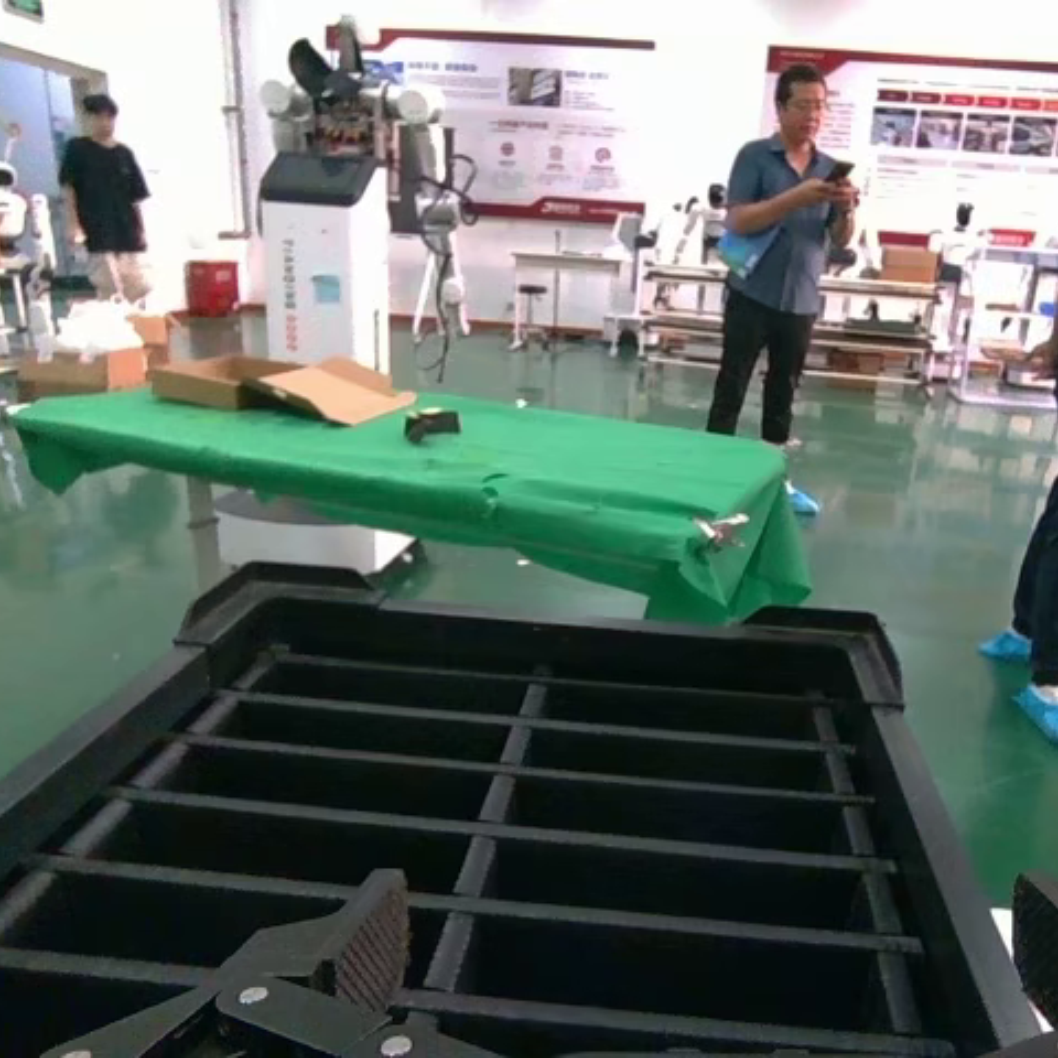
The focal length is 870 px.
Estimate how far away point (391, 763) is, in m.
0.356
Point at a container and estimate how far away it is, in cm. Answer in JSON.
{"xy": [530, 772], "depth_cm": 35.7}
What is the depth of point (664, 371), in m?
6.411
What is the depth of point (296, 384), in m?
1.546
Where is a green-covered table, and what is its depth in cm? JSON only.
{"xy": [419, 486], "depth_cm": 116.8}
